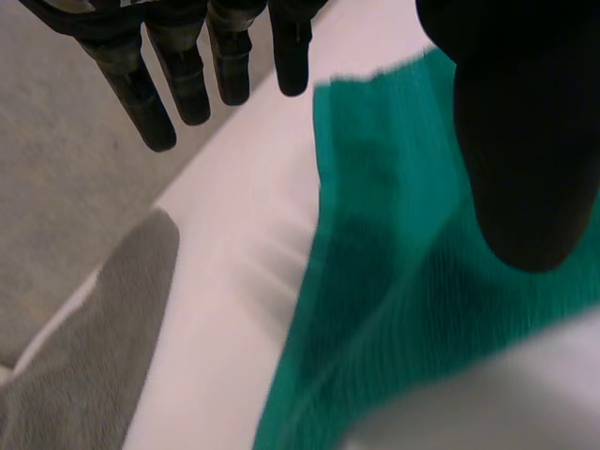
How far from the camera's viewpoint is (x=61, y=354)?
32.0 cm

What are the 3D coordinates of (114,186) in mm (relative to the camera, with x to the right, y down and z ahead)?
(-292, -66, 575)

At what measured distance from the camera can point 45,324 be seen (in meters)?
0.569

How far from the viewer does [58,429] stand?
0.887ft

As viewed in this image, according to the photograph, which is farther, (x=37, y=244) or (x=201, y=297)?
(x=37, y=244)

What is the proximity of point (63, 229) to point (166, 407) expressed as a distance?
0.416 metres

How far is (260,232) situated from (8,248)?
16.97 inches

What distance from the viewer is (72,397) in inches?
11.28

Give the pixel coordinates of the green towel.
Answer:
(403, 281)

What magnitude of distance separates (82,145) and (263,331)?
46.1 centimetres

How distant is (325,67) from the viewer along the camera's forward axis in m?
0.487

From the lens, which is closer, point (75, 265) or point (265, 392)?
point (265, 392)

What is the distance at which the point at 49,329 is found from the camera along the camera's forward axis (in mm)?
546

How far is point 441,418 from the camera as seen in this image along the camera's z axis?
0.152 meters

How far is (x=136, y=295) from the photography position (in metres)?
0.347

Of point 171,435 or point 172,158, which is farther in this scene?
point 172,158

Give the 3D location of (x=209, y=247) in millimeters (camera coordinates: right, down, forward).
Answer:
(-92, 19, 369)

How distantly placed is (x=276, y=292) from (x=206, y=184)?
0.281m
